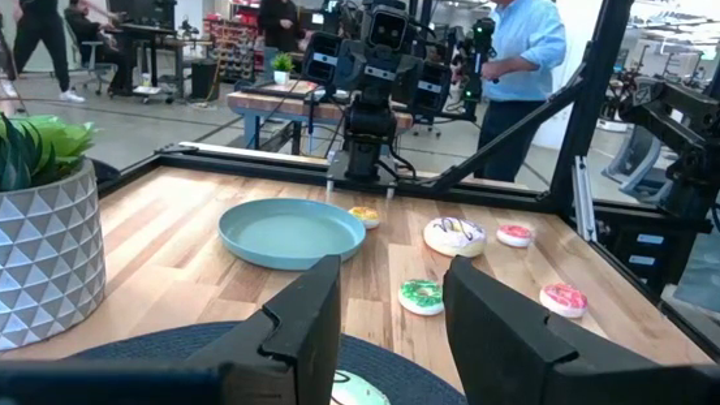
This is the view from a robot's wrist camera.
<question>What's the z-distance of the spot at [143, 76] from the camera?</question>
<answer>482.1 centimetres.</answer>
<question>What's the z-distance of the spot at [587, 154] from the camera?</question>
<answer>79.0 centimetres.</answer>
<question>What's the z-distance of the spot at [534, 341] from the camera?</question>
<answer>6.4 centimetres.</answer>
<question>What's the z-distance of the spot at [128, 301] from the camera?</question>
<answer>39.1 centimetres.</answer>
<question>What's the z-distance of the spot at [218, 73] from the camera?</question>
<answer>465.5 centimetres.</answer>
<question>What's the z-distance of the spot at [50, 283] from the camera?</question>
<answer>32.0 centimetres.</answer>
